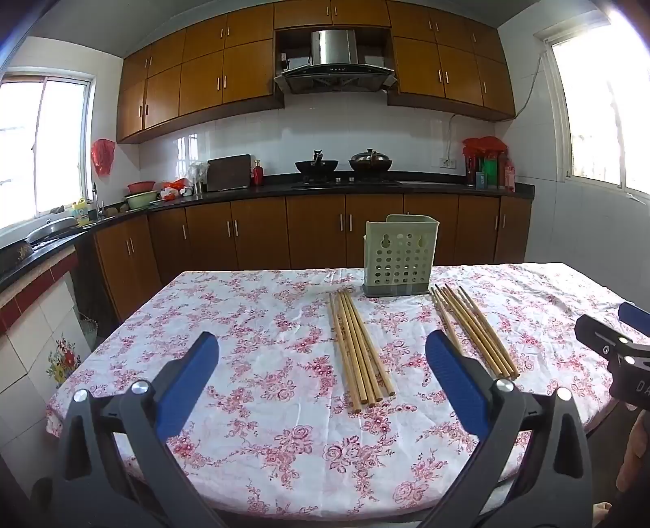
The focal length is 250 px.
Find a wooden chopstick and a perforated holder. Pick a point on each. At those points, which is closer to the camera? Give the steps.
Wooden chopstick: at (497, 341), depth ≈ 28.8 cm
Perforated holder: at (400, 244), depth ≈ 42.1 cm
Comparison: 28.8 < 42.1
Answer: wooden chopstick
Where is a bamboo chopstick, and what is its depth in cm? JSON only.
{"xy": [350, 382], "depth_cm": 26.1}
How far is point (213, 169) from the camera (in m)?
1.940
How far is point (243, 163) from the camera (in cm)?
192.9
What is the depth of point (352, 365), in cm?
29.0
